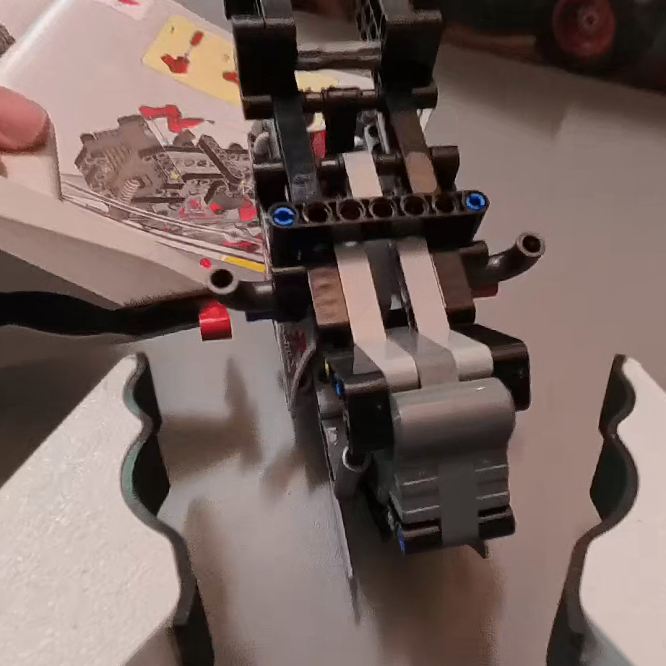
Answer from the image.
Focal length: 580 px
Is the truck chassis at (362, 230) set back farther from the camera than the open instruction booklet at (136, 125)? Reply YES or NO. NO.
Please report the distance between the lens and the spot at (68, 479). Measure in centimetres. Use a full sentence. The z-distance from the camera to the spot at (68, 479) is 9.1 cm.
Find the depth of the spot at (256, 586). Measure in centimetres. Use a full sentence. The distance between the lens and the spot at (256, 586) is 16.9 cm.
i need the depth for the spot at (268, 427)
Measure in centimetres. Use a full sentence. The spot at (268, 427) lies at roughly 19.9 cm from the camera.
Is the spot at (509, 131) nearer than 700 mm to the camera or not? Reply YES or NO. YES.
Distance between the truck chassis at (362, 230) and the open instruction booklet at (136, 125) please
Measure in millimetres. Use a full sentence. The estimated distance from the open instruction booklet at (136, 125) to the truck chassis at (362, 230) is 167 mm.
